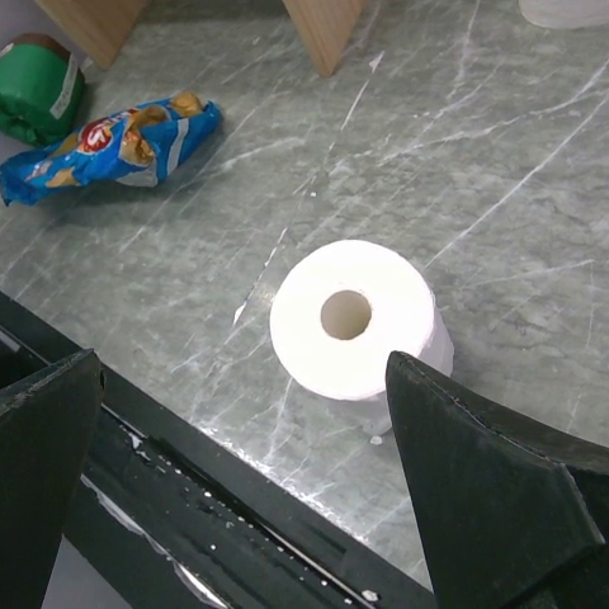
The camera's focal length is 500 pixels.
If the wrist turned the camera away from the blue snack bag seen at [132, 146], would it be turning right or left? right
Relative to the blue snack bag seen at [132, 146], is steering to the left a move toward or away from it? toward
